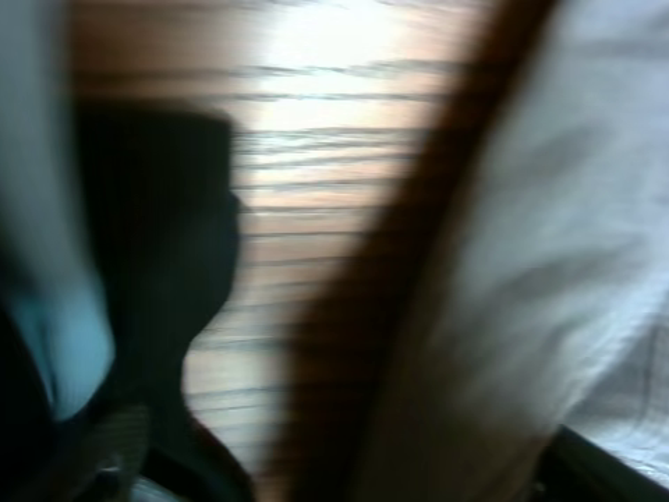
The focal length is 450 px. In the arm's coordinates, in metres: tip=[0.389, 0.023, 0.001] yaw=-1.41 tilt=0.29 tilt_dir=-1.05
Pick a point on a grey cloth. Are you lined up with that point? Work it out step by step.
Grey cloth: at (657, 294)
Going straight down, the gripper lands at: (302, 379)
Error right in the image: about 0.096 m
Error up in the image: about 0.013 m
Image right, in the arm's axes = (cos(yaw), sin(yaw)) = (cos(-1.41), sin(-1.41)) = (0.160, -0.987)
Image up, in the arm's axes = (-sin(yaw), cos(yaw)) = (0.987, 0.160)
Move = error right * image right + error up * image up = 0.096 * (0.160, -0.987) + 0.013 * (0.987, 0.160) = (0.028, -0.093) m
Target = tip + move = (0.389, 0.023) + (0.028, -0.093) = (0.417, -0.070) m
Distance to move = sqrt(0.028^2 + (-0.093)^2) = 0.097 m
Lined up (within 0.02 m)? 0.097 >= 0.02, so no
